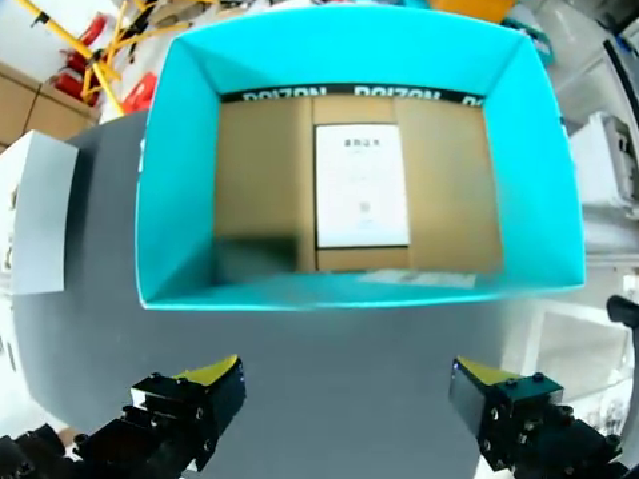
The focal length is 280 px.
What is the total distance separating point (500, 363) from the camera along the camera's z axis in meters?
0.314

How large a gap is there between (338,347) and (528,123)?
0.360 m

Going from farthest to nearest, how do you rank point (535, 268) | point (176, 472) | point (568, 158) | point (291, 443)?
1. point (291, 443)
2. point (535, 268)
3. point (568, 158)
4. point (176, 472)

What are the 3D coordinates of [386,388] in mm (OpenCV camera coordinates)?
(85, 196, 328)

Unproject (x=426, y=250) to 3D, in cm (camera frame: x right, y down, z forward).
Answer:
(13.1, 1.2, 33.3)

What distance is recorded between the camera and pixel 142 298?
20.5cm

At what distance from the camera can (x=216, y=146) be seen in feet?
1.204

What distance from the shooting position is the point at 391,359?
1.083 feet

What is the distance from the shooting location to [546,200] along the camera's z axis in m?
0.224

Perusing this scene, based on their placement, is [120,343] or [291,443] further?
[120,343]

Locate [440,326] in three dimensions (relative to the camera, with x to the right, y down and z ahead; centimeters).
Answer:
(15.5, 11.0, 32.7)

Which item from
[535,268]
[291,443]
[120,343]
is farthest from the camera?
[120,343]

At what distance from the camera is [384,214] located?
1.125 ft

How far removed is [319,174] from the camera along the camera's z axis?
35.6cm

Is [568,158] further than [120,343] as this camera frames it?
No

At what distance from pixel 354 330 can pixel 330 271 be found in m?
0.079

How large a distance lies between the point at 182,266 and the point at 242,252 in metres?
0.091

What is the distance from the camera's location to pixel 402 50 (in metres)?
0.264

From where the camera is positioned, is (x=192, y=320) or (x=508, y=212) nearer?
(x=508, y=212)

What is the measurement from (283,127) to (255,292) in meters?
0.231

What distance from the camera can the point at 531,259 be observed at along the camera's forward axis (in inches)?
10.10

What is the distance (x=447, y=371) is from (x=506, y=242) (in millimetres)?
191

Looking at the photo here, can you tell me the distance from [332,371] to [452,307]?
0.581ft
